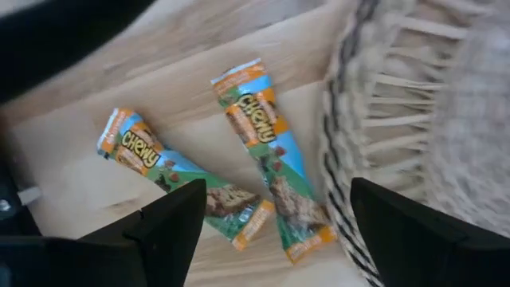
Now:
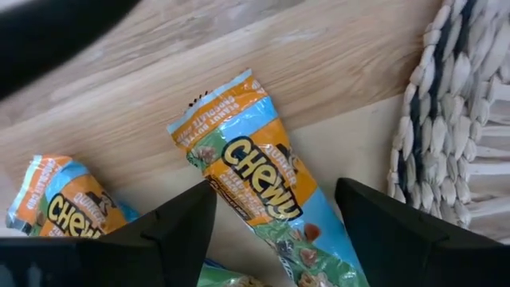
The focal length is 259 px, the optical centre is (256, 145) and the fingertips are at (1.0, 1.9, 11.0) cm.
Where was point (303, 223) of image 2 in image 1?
[276, 145]
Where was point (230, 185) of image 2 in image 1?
[239, 118]
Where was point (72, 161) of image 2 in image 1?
[134, 114]
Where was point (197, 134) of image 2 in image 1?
[225, 88]
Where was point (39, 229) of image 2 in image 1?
[116, 152]
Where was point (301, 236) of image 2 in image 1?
[274, 152]
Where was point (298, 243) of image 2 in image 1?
[272, 156]
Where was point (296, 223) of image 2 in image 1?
[272, 145]
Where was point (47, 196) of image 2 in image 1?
[121, 132]
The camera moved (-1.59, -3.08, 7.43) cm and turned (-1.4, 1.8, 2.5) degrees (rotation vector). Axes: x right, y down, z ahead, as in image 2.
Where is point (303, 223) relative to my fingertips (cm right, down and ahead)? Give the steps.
In image 1: (276, 145)
Lens distortion: small
Corrected for the turn = (276, 145) rotated by (1.4, -1.8, -2.5) degrees = (268, 138)
Parallax in y = 138 - 223 = -85 px
Pixels from centre = 138 - 145 = -7 px
Depth = (focal length × move down - pixels from centre × move ahead) / parallax = (259 × (-3.08) - (-7) × 7.43) / (-85) = (-797.72 - (-52.01)) / (-85) = -745.71 / (-85) = 8.8 cm
Right of the camera = (x - centre x) × depth / focal length = (303 - 256) × 8.8 / 259 = 1.6 cm
Down from the camera = (y - centre y) × depth / focal length = (223 - 145) × 8.8 / 259 = 2.7 cm
Offset = (right, down, depth) - fingertips = (1.6, 2.7, 8.8) - (1.0, 1.9, 11.0) = (0.6, 0.8, -2.2) cm
Between the fingers? yes
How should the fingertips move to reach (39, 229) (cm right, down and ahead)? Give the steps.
In image 1: (116, 152)
Lens distortion: small
Corrected for the turn = (116, 152) rotated by (1.4, -1.8, -2.5) degrees = (106, 152)
Parallax in y = 152 - 229 = -77 px
Pixels from centre = 152 - 145 = 7 px
Depth = (focal length × move down - pixels from centre × move ahead) / parallax = (259 × (-3.08) - 7 × 7.43) / (-77) = (-797.72 - 52.01) / (-77) = -849.73 / (-77) = 11.0 cm
Right of the camera ≈ -9.4 cm
Down from the camera ≈ 3.6 cm
Offset = (right, down, depth) - fingertips = (-9.4, 3.6, 11.0) - (1.0, 1.9, 11.0) = (-10.4, 1.7, 0.0) cm
Between the fingers? no
